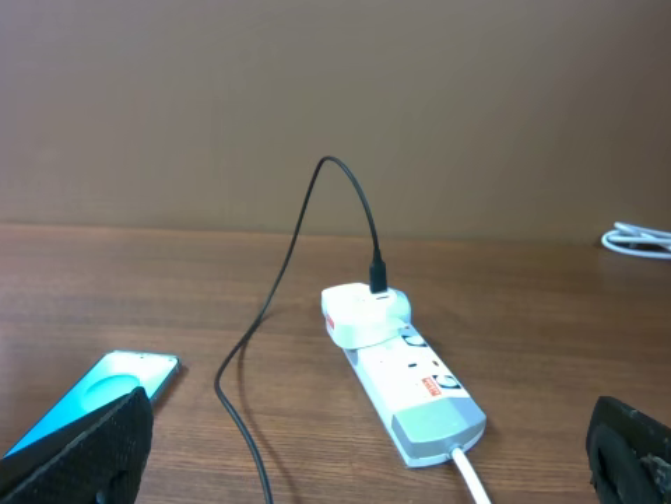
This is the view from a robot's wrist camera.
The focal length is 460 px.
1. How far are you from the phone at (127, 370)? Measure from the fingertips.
0.342 meters
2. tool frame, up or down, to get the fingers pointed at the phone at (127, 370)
down
